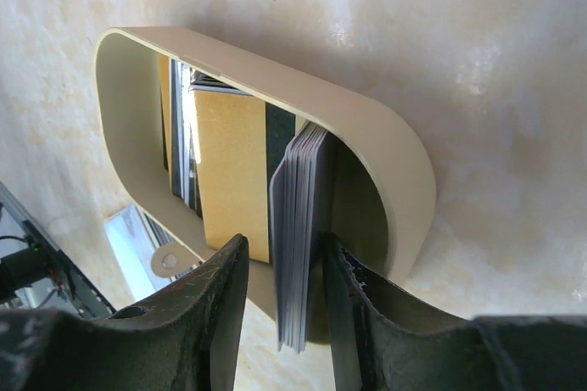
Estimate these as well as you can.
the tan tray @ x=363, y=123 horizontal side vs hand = right
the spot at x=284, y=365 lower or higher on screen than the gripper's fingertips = lower
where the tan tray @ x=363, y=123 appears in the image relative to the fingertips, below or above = above
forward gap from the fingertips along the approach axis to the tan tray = 16 mm
